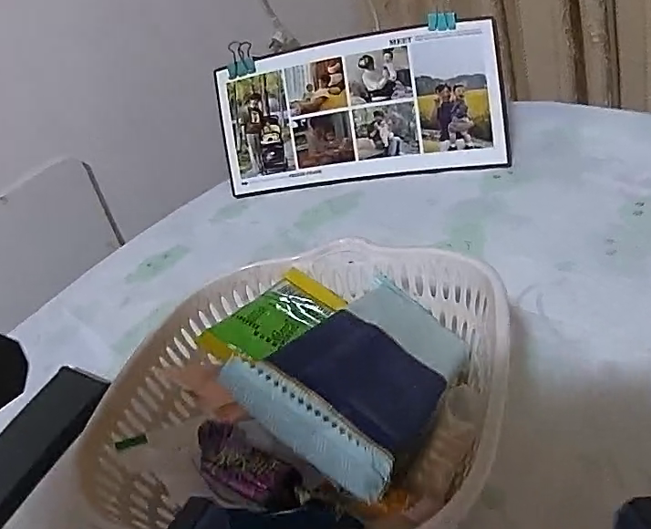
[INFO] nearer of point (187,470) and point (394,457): Point (394,457)
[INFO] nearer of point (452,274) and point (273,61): Point (452,274)
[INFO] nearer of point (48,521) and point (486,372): Point (486,372)
